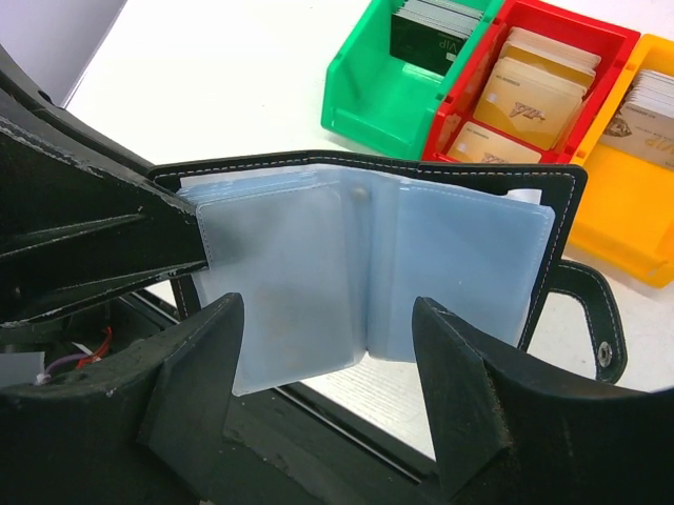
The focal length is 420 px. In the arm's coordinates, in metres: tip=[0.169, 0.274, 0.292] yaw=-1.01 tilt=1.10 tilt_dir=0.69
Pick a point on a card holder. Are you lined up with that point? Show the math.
Card holder: pixel (329, 251)
Going straight down, the gripper lands at: (340, 307)
Gap right in the image ~ 0.000 m
Gap up in the image ~ 0.020 m
Image right, in the arm's axes = (cos(yaw), sin(yaw)) = (cos(-1.01), sin(-1.01)) = (0.532, -0.847)
Image up, in the arm's axes = (-sin(yaw), cos(yaw)) = (0.847, 0.532)
Move = gap right * image right + gap up * image up = 0.000 * (0.532, -0.847) + 0.020 * (0.847, 0.532) = (0.017, 0.011) m
Goal = tip + move = (0.169, 0.274) + (0.017, 0.011) = (0.186, 0.285) m
Distance to move = sqrt(0.017**2 + 0.011**2) = 0.02025 m
Lined up (within 0.02 m)? 0.02025 >= 0.02, so no
